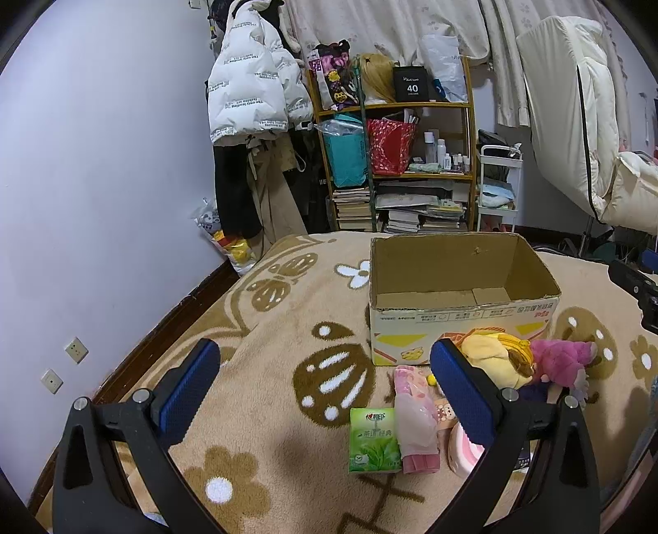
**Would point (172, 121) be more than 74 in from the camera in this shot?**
No.

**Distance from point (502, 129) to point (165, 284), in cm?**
184.9 cm.

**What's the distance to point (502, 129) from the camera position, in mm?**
912 mm.

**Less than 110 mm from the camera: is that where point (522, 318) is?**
No.

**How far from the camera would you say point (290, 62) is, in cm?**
80.4 cm.

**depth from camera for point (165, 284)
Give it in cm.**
104.2 cm.

